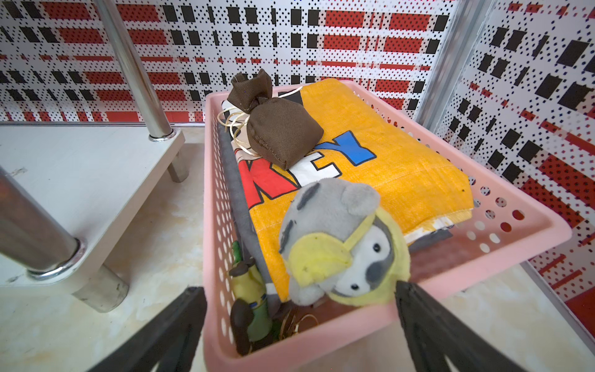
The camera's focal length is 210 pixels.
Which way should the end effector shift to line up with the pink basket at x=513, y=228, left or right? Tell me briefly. Confirmed: right.
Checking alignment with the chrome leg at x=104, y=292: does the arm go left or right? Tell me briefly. Hmm, left.
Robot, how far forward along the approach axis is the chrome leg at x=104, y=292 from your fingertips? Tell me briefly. 2 in forward.
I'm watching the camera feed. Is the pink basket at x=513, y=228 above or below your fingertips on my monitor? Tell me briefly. In the picture, the pink basket at x=513, y=228 is above the fingertips.
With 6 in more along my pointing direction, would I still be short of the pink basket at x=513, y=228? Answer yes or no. No.
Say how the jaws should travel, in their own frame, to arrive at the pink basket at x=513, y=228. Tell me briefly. Go 8 in right, 1 in down and 4 in forward.
